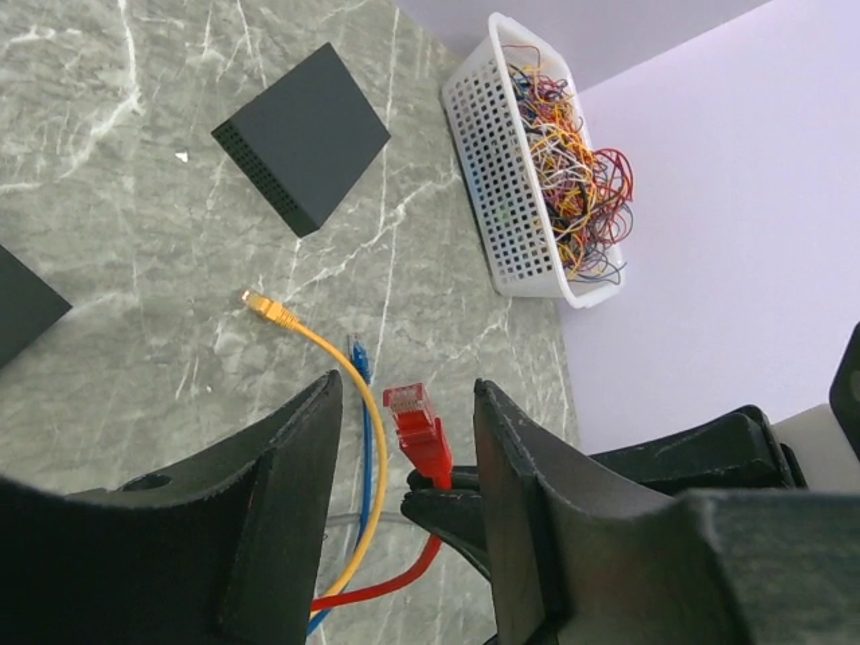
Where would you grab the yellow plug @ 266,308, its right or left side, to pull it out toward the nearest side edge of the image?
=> Left.
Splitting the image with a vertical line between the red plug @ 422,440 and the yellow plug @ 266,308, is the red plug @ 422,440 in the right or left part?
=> Right.
